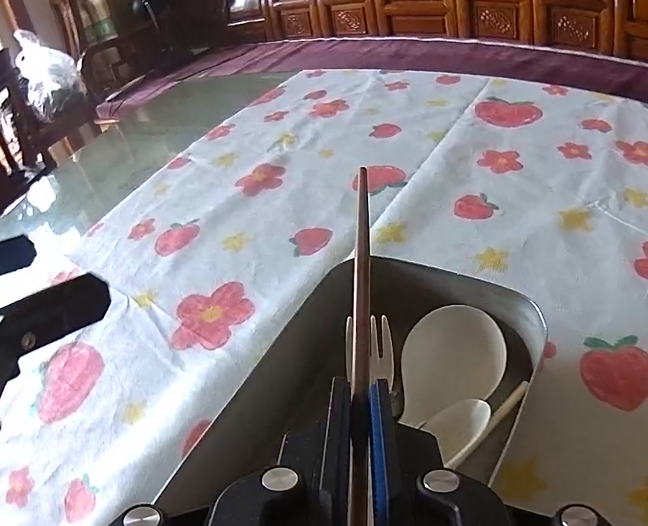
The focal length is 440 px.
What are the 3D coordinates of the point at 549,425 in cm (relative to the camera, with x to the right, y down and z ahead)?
(11.9, 8.6, 20.1)

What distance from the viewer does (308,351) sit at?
24.4cm

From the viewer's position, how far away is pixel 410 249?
32.7 centimetres

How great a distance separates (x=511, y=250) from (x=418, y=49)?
3.060ft

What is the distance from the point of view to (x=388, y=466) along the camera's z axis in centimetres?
8.3

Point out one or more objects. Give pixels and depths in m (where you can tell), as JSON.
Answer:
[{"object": "metal tray", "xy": [290, 375], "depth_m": 0.234}, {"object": "fork", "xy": [382, 369]}, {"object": "dark brown chopstick", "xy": [360, 268]}]

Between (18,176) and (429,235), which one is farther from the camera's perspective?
(18,176)

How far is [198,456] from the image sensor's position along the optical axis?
18.4 centimetres

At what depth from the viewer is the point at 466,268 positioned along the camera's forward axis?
29.8 cm

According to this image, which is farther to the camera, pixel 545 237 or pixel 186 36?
pixel 186 36

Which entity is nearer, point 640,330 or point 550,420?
point 550,420

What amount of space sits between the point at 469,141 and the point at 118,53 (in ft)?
5.300

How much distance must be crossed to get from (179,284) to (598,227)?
1.136 feet

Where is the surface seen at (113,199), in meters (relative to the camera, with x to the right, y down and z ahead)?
(-0.276, -0.085, 0.530)

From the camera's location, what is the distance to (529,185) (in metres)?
0.353

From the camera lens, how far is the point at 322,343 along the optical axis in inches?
10.00

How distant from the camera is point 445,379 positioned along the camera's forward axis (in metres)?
0.219

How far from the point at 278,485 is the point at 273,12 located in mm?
1687
